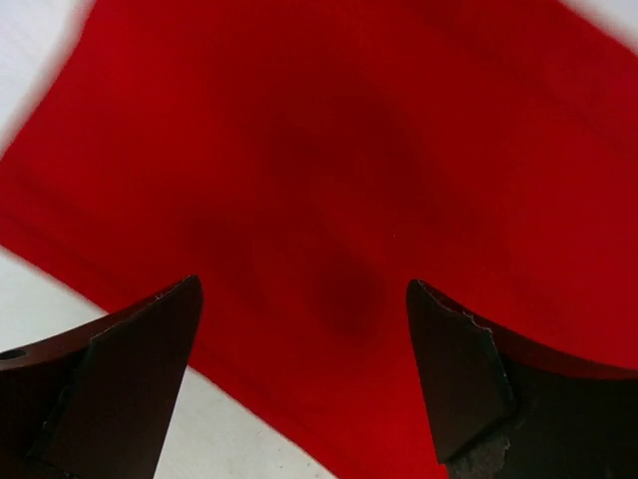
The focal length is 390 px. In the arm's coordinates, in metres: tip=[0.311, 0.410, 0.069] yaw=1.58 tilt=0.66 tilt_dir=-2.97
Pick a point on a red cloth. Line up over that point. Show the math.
Red cloth: pixel (311, 155)
Going straight down, the gripper lands at: (317, 259)
Gap right in the picture ≈ -0.004 m
Gap up in the picture ≈ 0.049 m
Picture right, in the arm's axes = (cos(yaw), sin(yaw)) = (cos(1.58), sin(1.58)) = (-0.009, 1.000)
Picture up, in the arm's axes = (-sin(yaw), cos(yaw)) = (-1.000, -0.009)
Move = gap right * picture right + gap up * picture up = -0.004 * (-0.009, 1.000) + 0.049 * (-1.000, -0.009) = (-0.049, -0.004) m
New position = tip + move = (0.311, 0.410) + (-0.049, -0.004) = (0.262, 0.406) m
Distance to move = sqrt((-0.049)^2 + (-0.004)^2) = 0.049 m
Lined up before the move (within 0.02 m)? 0.049 >= 0.02, so no
